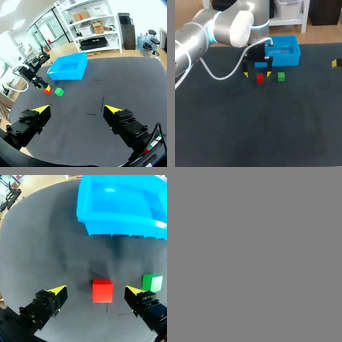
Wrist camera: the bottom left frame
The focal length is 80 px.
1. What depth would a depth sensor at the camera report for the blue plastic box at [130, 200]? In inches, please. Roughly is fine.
5 inches.
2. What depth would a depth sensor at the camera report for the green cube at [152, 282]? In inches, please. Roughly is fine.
3 inches.
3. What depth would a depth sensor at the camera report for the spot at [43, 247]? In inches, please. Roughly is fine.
6 inches.
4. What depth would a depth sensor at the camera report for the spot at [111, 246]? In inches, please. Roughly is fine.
5 inches.
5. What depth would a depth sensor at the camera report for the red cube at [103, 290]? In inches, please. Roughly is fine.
4 inches.
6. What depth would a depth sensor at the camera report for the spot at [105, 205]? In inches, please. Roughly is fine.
5 inches.
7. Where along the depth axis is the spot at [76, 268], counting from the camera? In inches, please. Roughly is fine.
5 inches.
